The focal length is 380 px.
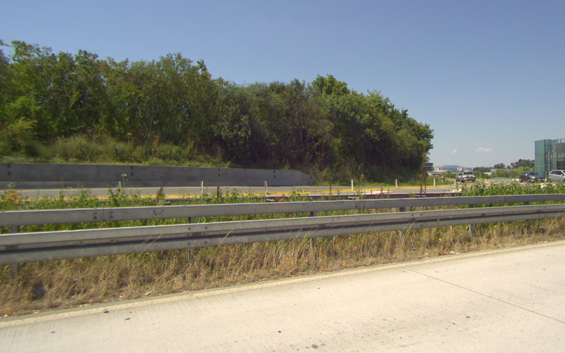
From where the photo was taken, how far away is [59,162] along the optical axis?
18.6 meters

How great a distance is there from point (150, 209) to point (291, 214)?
8.71 ft

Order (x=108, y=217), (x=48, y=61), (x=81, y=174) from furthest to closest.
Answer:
1. (x=48, y=61)
2. (x=81, y=174)
3. (x=108, y=217)

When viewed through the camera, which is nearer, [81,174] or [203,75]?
[81,174]

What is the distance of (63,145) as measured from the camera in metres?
19.7

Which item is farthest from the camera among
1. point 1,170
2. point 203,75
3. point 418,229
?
point 203,75

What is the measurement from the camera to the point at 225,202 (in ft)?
21.7

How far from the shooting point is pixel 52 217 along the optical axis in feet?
15.3

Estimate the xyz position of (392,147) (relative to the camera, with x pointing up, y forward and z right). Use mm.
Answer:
(3623, 48439, 14128)

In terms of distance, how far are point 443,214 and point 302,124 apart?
84.2 feet

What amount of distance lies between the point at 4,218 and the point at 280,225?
11.1 feet

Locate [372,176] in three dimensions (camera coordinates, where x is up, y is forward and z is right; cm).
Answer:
(-2, 3562, 845)

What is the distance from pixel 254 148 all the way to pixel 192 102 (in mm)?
4924

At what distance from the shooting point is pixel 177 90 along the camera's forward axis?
2555cm

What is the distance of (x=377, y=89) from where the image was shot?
149 feet

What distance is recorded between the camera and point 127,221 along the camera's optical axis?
5671 millimetres

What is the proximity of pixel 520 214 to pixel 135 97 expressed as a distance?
21041 mm

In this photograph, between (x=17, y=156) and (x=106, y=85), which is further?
(x=106, y=85)

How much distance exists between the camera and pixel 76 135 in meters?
20.2

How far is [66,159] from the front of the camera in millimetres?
18899

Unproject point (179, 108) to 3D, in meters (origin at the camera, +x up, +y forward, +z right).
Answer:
(4.24, 25.16, -6.60)

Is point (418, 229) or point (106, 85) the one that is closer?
point (418, 229)

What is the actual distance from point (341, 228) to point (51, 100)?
20145mm
